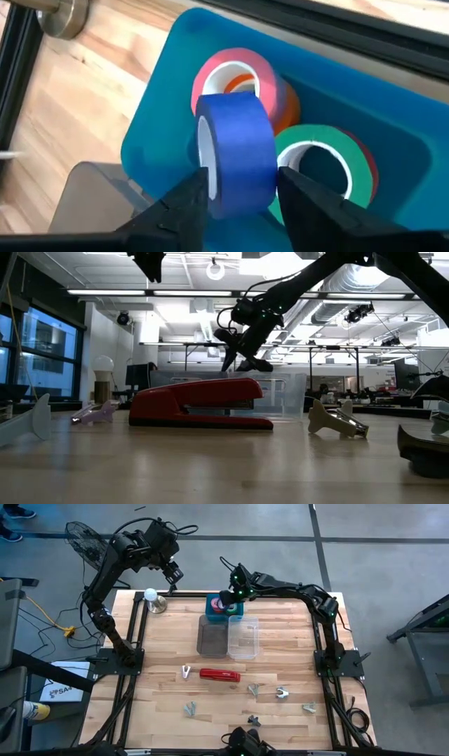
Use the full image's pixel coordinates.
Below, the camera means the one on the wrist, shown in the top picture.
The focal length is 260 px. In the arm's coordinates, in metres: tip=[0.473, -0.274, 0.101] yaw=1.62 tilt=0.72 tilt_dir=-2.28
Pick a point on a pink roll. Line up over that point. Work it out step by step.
Pink roll: at (232, 73)
Going straight down, the gripper lands at: (246, 175)
Offset right in the picture ≈ -0.035 m
Offset up in the picture ≈ 0.066 m
Picture right, in the arm's axes = (cos(yaw), sin(yaw)) = (cos(1.62), sin(1.62)) = (-0.049, 0.999)
Picture up, in the arm's axes = (-sin(yaw), cos(yaw)) = (-0.999, -0.049)
Move = offset right · picture right + offset up · picture up = -0.035 · (-0.049, 0.999) + 0.066 · (-0.999, -0.049) = (-0.064, -0.038) m
Target = tip + move = (0.473, -0.274) + (-0.064, -0.038) = (0.409, -0.312) m
Distance to move = √((-0.064)² + (-0.038)²) = 0.074 m
Lined up to begin with (within 0.02 m)? 0.074 ≥ 0.02, so no
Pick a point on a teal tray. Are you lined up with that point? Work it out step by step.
Teal tray: at (408, 195)
Going straight down, the gripper lands at: (246, 175)
Offset right in the picture ≈ 0.061 m
Offset up in the picture ≈ -0.015 m
Picture right, in the arm's axes = (cos(yaw), sin(yaw)) = (cos(1.62), sin(1.62)) = (-0.049, 0.999)
Picture up, in the arm's axes = (-sin(yaw), cos(yaw)) = (-0.999, -0.049)
Move = offset right · picture right + offset up · picture up = 0.061 · (-0.049, 0.999) + (-0.015) · (-0.999, -0.049) = (0.012, 0.062) m
Target = tip + move = (0.473, -0.274) + (0.012, 0.062) = (0.485, -0.212) m
Distance to move = √(0.012² + 0.062²) = 0.063 m
Lined up (within 0.02 m)? 0.063 ≥ 0.02, so no
